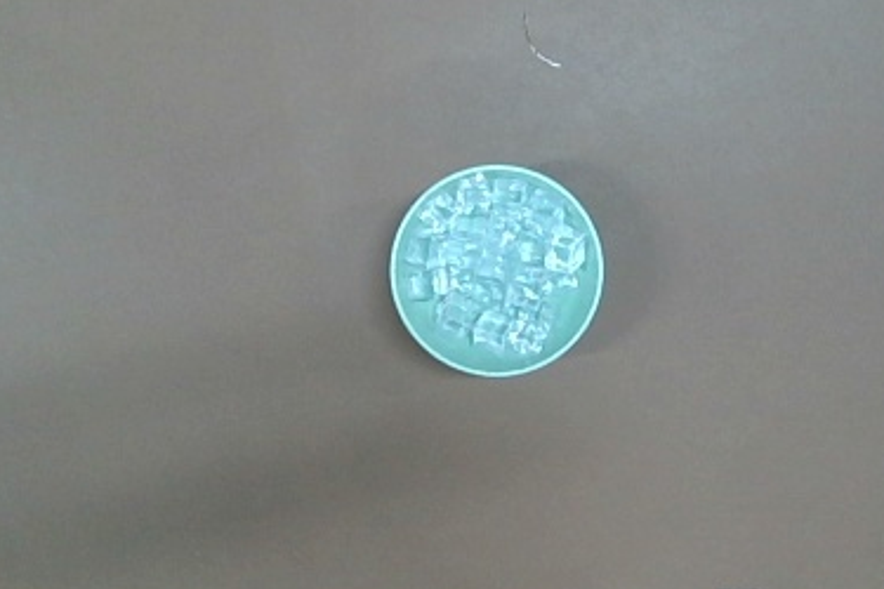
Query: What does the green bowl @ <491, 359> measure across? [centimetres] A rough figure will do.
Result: 14
